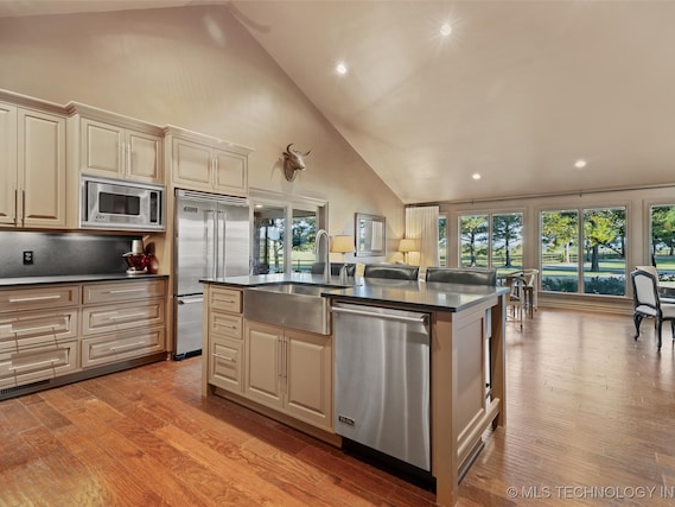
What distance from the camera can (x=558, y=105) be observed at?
4.58 metres

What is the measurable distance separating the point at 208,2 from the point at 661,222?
7.65 m

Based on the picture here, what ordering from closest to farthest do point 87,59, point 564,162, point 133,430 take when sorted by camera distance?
point 133,430, point 87,59, point 564,162

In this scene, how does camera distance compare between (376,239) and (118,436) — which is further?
(376,239)

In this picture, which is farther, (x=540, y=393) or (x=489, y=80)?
(x=489, y=80)

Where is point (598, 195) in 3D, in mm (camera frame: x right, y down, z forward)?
(4776, -1064, 6452)

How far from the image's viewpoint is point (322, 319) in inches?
79.9

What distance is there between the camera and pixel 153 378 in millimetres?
3210

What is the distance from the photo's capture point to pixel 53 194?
122 inches

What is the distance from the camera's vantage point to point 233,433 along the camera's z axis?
223cm

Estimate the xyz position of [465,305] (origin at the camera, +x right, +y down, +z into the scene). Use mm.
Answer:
(598, 243, 1656)

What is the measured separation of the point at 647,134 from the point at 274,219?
5.29m

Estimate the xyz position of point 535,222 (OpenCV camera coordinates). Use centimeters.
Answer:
(397, -62, 709)

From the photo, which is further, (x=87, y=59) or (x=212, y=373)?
(x=87, y=59)

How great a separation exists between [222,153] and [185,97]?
80 centimetres

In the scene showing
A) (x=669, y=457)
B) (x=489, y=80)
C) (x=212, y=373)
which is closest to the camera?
(x=669, y=457)

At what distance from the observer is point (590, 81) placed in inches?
162

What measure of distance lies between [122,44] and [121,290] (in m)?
2.51

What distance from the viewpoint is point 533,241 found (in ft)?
23.4

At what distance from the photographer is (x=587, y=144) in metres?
5.18

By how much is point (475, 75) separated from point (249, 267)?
147 inches

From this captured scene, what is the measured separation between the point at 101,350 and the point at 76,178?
1525 mm

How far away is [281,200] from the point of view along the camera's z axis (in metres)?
5.42
